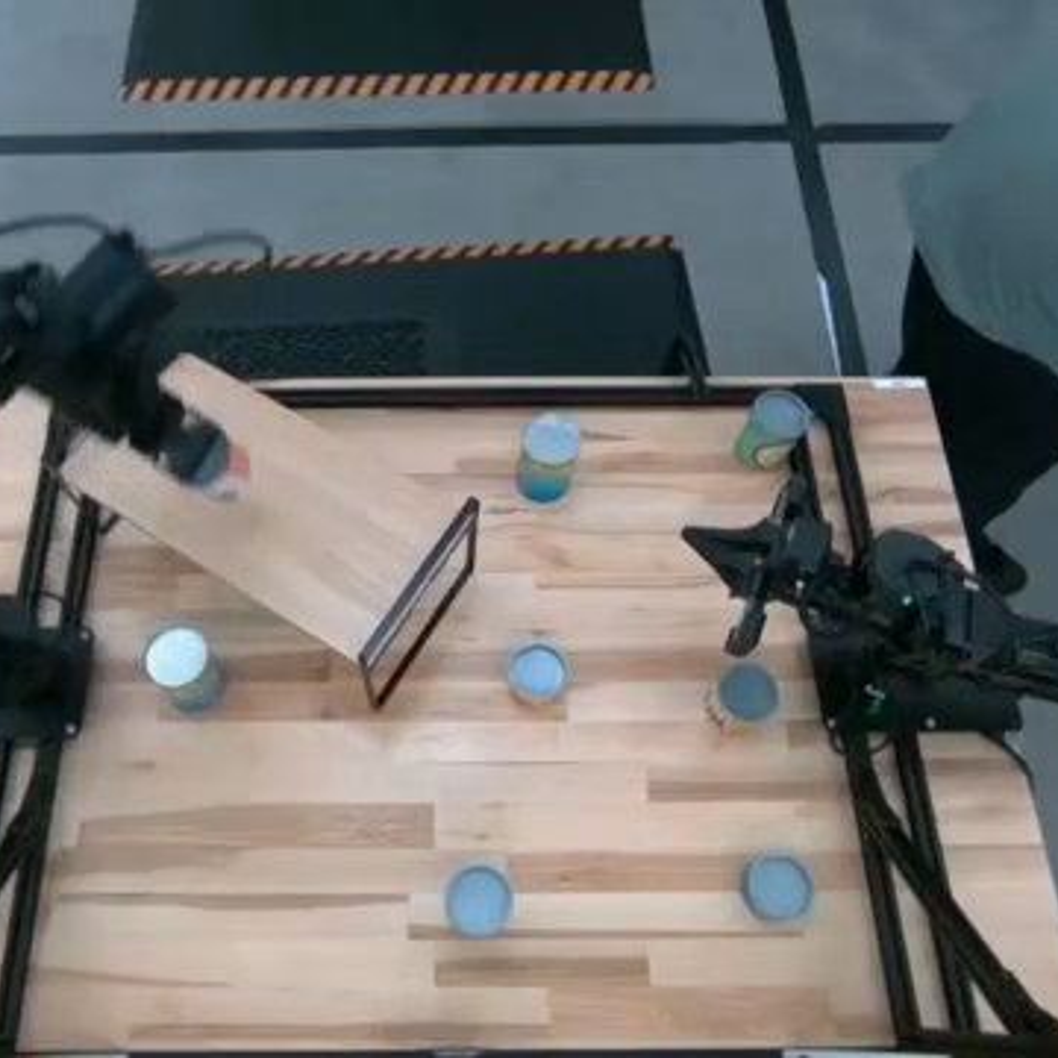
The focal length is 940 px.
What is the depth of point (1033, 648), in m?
0.842
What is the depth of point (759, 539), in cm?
88.9
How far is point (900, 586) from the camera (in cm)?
78.3
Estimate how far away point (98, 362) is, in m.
0.719
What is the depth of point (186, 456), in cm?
75.8
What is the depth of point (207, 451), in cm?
77.1
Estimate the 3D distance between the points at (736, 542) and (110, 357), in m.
0.593
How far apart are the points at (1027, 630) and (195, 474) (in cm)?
75.3
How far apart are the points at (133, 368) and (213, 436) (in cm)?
8.2
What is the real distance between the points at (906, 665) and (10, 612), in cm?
86.5
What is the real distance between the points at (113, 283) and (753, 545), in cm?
61.7
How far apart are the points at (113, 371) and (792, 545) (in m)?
0.591
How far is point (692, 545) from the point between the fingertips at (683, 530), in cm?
1.7
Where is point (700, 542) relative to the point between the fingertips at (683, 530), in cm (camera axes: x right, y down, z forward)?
1.3, 1.1, -1.4
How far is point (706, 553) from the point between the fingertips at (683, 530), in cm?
3.3
